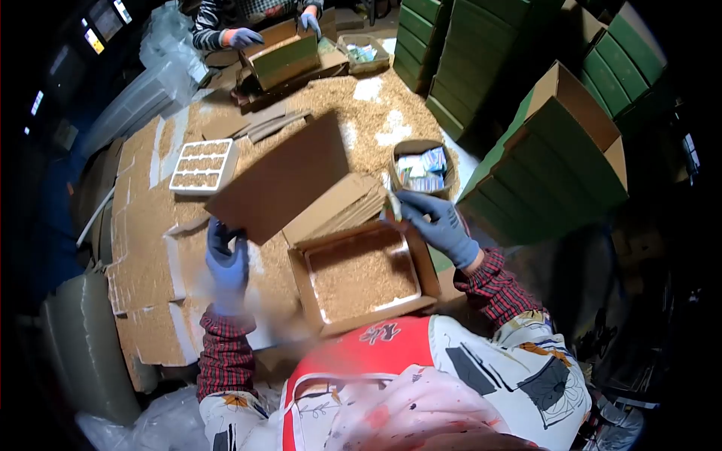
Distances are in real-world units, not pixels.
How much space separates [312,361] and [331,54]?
1049mm

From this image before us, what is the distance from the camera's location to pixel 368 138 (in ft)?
2.570

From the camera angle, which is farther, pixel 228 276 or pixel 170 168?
pixel 170 168

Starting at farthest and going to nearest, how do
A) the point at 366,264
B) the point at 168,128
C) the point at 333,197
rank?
1. the point at 168,128
2. the point at 333,197
3. the point at 366,264

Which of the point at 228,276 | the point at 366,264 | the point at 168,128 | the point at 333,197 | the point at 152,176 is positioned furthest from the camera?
the point at 168,128

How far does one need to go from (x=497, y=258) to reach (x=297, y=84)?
86.6 centimetres

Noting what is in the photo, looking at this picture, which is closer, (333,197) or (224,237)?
(224,237)

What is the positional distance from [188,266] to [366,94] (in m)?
0.978

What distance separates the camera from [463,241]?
14.20 inches

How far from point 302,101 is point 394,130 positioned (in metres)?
0.362

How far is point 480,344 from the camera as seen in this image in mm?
245

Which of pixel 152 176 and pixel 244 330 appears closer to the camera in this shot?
pixel 244 330

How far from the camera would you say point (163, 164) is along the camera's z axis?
30.67 inches

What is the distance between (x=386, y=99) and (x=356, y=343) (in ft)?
2.842

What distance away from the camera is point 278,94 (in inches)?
29.32

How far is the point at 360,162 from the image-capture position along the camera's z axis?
2.469ft

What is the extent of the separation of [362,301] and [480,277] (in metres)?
0.272

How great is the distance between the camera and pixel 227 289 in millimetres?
316

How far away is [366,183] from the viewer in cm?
67.6

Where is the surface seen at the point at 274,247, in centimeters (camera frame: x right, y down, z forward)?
(-25.7, 7.0, 69.7)

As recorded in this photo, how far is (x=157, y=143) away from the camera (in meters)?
0.760

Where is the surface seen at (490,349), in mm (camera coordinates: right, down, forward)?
(173, 159, 229)

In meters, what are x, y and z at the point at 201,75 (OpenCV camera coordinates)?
(-1.498, -1.455, 1.489)
